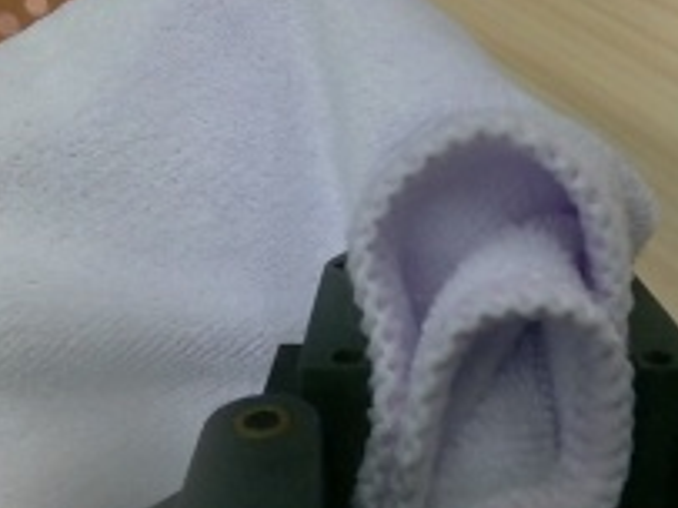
From the viewpoint of this photo, the spot at (562, 155) is 79mm away.
The distance of the spot at (419, 158) from the spot at (479, 71) is about 44mm.
From where the picture was taken, the spot at (58, 125) is about 142mm away.
Of the two, the spot at (479, 71) and the spot at (569, 228), the farther is the spot at (479, 71).
